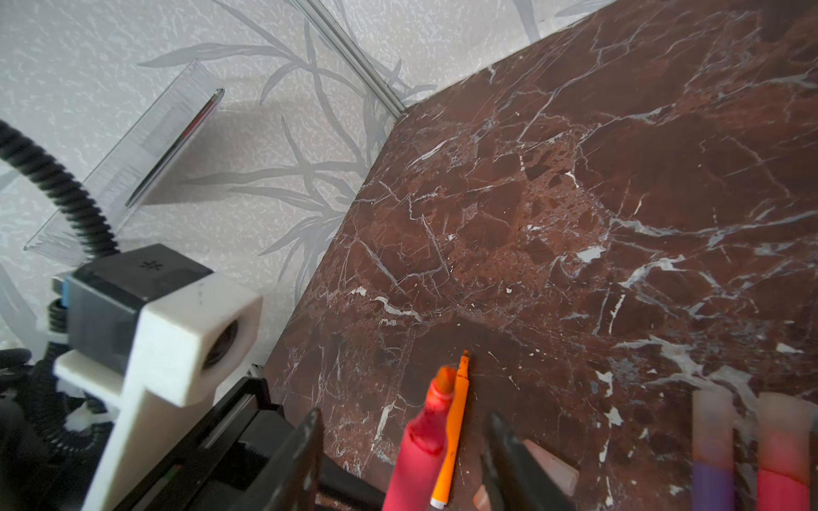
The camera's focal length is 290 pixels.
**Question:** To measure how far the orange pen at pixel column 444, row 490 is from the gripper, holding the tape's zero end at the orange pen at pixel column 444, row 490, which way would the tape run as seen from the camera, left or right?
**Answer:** left

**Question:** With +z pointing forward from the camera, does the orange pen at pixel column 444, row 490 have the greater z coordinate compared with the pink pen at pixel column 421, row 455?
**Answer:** yes

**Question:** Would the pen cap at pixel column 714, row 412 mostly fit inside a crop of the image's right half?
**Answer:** yes

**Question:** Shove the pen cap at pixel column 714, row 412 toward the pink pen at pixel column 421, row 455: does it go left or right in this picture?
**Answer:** left

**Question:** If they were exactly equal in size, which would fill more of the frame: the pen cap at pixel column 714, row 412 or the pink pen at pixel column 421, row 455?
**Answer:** the pink pen

